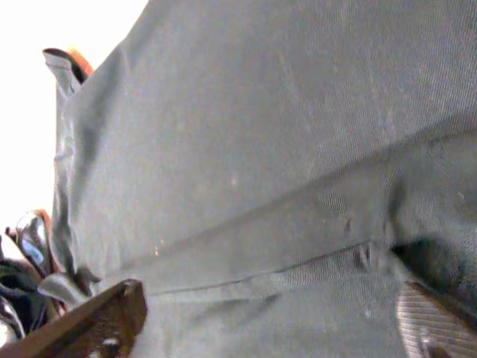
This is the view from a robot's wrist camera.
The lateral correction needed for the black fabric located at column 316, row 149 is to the right.
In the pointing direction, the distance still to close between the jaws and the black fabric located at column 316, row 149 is 9.1 centimeters.
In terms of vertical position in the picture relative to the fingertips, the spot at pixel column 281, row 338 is further down.
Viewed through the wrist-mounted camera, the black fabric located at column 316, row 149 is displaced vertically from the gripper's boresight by 1.3 centimeters up.
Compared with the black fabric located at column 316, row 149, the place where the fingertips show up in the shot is lower.
